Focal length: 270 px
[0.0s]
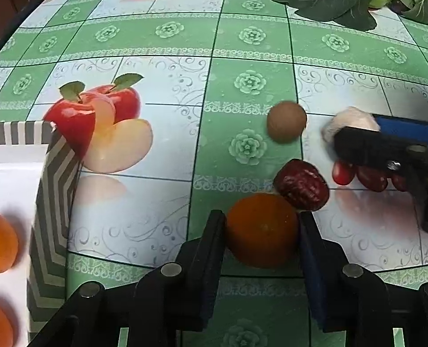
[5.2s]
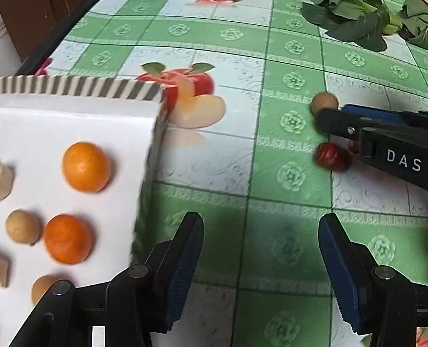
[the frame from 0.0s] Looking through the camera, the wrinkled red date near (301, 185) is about 124 millimeters away.
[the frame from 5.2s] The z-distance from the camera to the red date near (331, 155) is 180 millimeters.
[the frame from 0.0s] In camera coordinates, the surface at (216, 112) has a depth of 160 millimeters.
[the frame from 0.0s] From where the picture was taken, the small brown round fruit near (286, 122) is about 141 millimeters away.
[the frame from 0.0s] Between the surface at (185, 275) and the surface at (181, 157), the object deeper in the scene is the surface at (181, 157).
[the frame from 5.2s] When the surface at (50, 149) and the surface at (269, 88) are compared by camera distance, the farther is the surface at (269, 88).
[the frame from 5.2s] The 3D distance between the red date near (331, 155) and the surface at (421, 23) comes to 293 millimeters.
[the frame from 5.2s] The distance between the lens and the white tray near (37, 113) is 202 millimeters.
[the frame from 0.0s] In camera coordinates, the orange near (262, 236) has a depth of 103 millimeters.
